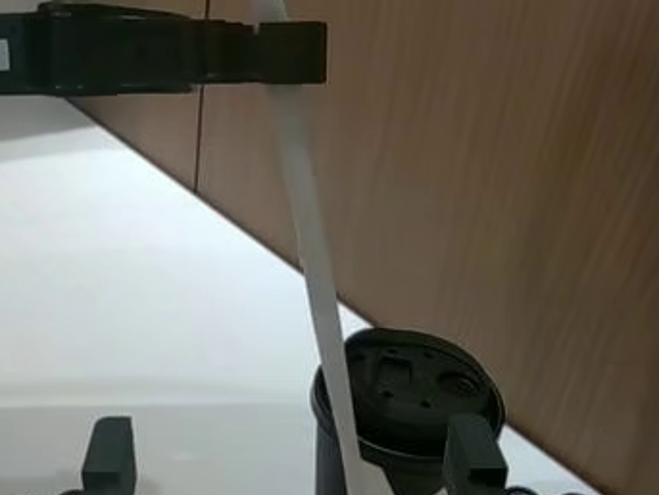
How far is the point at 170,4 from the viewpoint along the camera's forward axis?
71.8cm

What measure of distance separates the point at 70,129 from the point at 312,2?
42.9 cm

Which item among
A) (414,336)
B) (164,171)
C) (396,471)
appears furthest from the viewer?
(164,171)

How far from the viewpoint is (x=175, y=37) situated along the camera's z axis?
20.2cm

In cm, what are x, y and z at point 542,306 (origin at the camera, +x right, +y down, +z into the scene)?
(12.7, 3.6, 47.0)

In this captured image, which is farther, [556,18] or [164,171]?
[164,171]

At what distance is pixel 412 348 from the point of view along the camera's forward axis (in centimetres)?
37.8

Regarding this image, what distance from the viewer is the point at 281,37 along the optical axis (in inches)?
7.99

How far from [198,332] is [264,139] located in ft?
0.63

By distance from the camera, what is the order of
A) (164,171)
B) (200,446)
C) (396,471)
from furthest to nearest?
1. (164,171)
2. (200,446)
3. (396,471)

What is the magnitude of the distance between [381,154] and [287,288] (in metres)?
0.14

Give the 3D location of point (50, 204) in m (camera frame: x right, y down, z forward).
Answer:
(-0.265, -0.041, 0.695)

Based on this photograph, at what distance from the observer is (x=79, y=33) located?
0.657 feet

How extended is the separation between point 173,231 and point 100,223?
0.07m

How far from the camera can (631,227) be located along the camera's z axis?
1.371 ft

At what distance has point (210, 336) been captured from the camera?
0.55m

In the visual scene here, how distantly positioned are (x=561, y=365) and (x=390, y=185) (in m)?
0.17

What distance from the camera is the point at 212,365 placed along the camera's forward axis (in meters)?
0.52

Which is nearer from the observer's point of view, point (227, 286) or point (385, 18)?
point (385, 18)

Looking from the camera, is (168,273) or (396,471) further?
(168,273)

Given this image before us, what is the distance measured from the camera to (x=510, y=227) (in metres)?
0.48

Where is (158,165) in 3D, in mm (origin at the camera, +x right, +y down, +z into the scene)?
(-187, -89, 812)

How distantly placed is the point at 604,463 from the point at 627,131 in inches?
7.69
